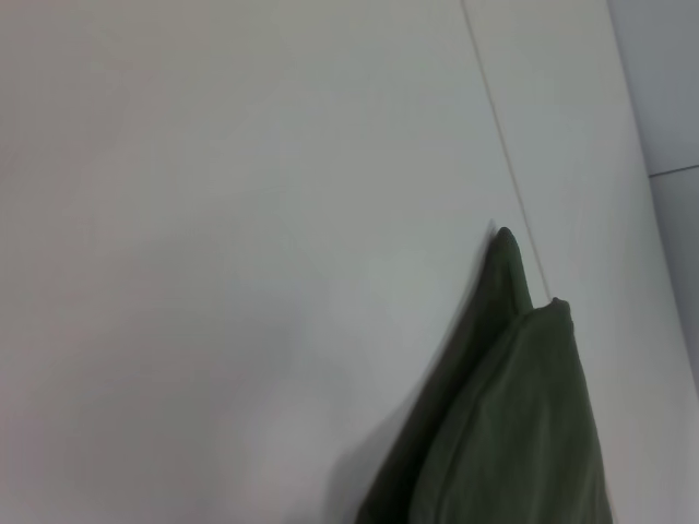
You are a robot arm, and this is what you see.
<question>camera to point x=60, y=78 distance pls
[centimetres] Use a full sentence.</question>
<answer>The distance from the camera to point x=60, y=78 is 14.0 cm.</answer>
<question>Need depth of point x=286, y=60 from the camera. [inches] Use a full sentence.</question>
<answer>From the viewpoint of this photo, point x=286, y=60 is 8.5 in away.</answer>
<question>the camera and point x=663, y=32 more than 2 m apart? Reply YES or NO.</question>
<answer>NO</answer>
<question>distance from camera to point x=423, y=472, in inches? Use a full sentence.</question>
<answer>The range from the camera to point x=423, y=472 is 9.5 in.</answer>
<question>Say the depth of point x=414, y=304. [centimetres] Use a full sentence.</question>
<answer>Relative to the camera, point x=414, y=304 sits at a depth of 26.5 cm.</answer>
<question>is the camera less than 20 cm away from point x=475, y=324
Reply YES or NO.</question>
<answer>NO</answer>
